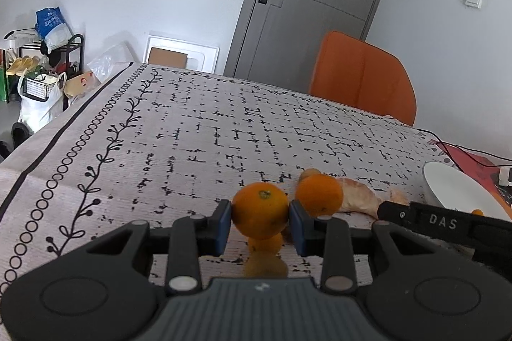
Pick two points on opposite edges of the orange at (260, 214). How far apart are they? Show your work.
Actual size ≈ 3.1 cm
Edges: (260, 182), (260, 239)
Apparent size = 239 − 182 = 57 px
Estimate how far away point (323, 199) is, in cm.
21.7
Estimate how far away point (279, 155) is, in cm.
30.2
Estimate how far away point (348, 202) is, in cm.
25.4
